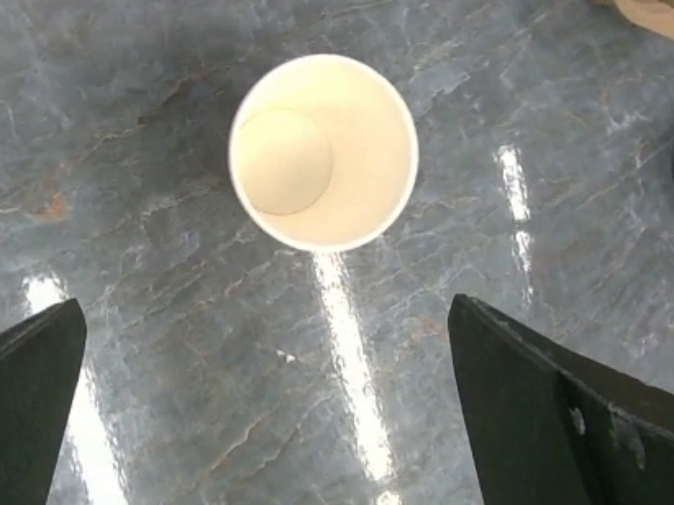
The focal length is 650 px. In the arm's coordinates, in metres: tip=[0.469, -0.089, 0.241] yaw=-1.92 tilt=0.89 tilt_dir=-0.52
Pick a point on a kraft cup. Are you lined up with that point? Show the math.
Kraft cup: pixel (323, 153)
Where the gripper would land, going straight down: (188, 263)
Offset right in the image ≈ 0.079 m
Offset up in the image ≈ 0.065 m
Image right, in the arm's axes = (cos(yaw), sin(yaw)) = (cos(-1.92), sin(-1.92)) = (-0.342, -0.940)
Image up, in the arm's axes = (-sin(yaw), cos(yaw)) = (0.940, -0.342)
Move = offset right · image right + offset up · image up = 0.079 · (-0.342, -0.940) + 0.065 · (0.940, -0.342) = (0.034, -0.096) m
Goal = tip + move = (0.469, -0.089) + (0.034, -0.096) = (0.503, -0.185) m
Length of the move = √(0.034² + (-0.096)²) = 0.102 m
Lined up (within 0.02 m)? 0.102 ≥ 0.02, so no
